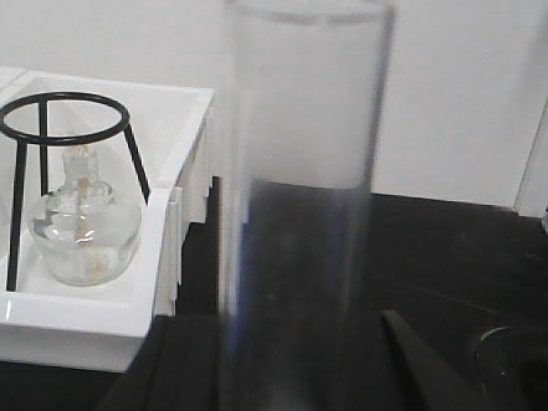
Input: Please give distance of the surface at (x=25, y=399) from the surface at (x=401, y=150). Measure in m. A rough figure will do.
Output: About 0.38 meters, straight-line.
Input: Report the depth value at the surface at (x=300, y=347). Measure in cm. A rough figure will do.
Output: Estimated at 9 centimeters.
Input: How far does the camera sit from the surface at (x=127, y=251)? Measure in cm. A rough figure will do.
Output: I'd say 44 centimeters.
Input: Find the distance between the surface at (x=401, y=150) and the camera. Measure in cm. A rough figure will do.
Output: Depth: 58 centimeters.
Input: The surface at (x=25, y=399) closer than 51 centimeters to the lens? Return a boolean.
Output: True
